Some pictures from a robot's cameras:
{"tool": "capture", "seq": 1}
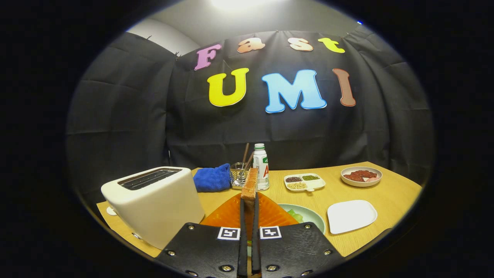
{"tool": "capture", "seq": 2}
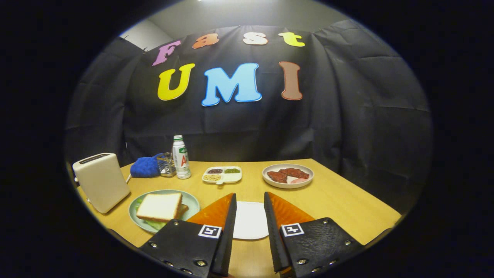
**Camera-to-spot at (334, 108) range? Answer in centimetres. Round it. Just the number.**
62

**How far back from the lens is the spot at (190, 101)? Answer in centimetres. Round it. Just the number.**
66

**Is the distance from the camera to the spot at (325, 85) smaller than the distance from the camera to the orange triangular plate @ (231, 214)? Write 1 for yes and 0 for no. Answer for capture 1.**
0

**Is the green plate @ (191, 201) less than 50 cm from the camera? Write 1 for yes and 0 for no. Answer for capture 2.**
1

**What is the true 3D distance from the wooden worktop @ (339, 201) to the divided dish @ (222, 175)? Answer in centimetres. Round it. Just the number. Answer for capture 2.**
44

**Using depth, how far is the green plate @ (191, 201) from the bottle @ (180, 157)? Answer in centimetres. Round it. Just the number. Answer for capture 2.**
24

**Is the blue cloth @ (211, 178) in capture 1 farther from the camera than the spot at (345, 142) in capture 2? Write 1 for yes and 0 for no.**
0

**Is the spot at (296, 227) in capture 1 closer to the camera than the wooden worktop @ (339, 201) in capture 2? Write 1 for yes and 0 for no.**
1

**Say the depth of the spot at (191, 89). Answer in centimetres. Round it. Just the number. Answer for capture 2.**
65

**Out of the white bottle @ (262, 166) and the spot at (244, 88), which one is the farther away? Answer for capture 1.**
spot at (244, 88)

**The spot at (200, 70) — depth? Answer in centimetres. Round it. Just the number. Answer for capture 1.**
78

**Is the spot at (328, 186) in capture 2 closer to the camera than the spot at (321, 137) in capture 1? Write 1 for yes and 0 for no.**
1

